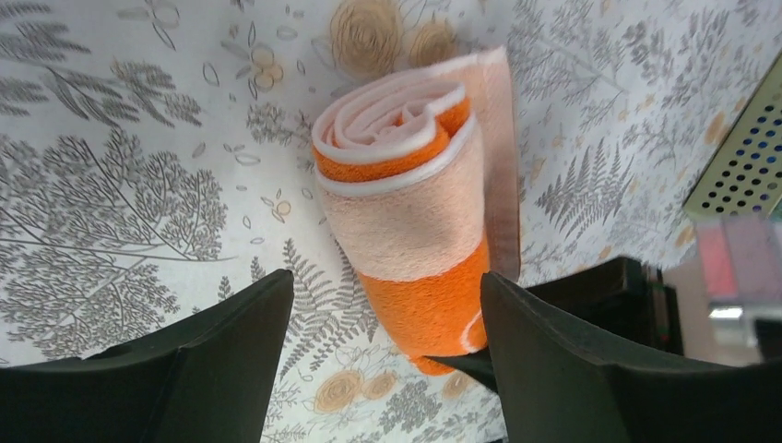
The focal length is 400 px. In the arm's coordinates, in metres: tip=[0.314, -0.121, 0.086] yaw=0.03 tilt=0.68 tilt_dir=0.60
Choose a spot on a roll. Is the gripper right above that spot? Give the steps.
Roll: pixel (415, 212)
Going straight down, the gripper lands at: (348, 242)
Gap right in the picture ≈ 0.021 m
Gap up in the picture ≈ 0.016 m
Picture right, in the arm's axes = (cos(yaw), sin(yaw)) = (cos(0.03), sin(0.03)) = (1.000, 0.030)
Picture up, in the arm's axes = (-sin(yaw), cos(yaw)) = (-0.030, 1.000)
Move = gap right · picture right + gap up · picture up = 0.021 · (1.000, 0.030) + 0.016 · (-0.030, 1.000) = (0.021, 0.017) m
Target = tip + move = (0.314, -0.121) + (0.021, 0.017) = (0.335, -0.104) m
Distance to move = √(0.021² + 0.017²) = 0.027 m
Lined up (within 0.02 m)? 0.027 ≥ 0.02, so no
